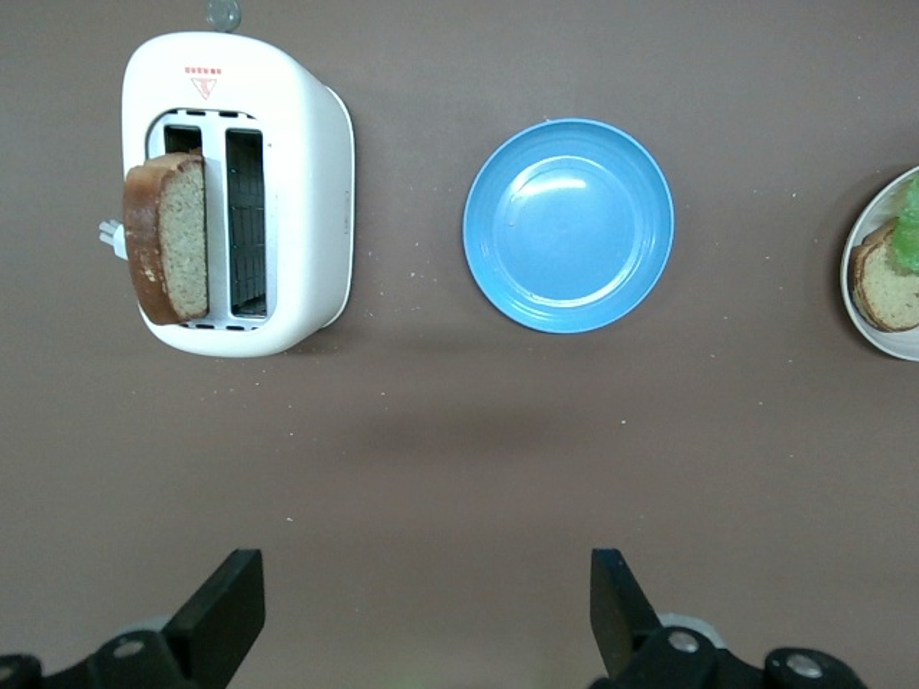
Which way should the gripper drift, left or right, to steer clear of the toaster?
right

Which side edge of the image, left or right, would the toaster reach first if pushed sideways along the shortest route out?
left

